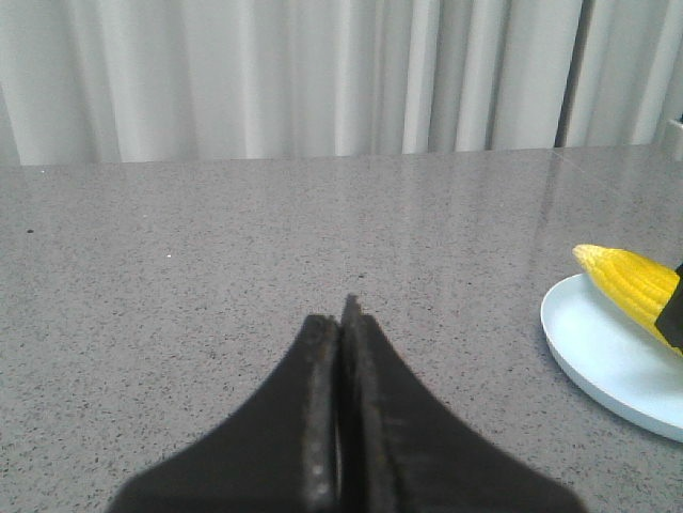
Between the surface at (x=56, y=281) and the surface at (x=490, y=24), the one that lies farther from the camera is the surface at (x=490, y=24).
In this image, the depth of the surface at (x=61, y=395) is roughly 0.35 metres.
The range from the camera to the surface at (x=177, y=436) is 0.32 metres.
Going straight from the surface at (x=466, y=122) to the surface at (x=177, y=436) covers 0.64 metres.
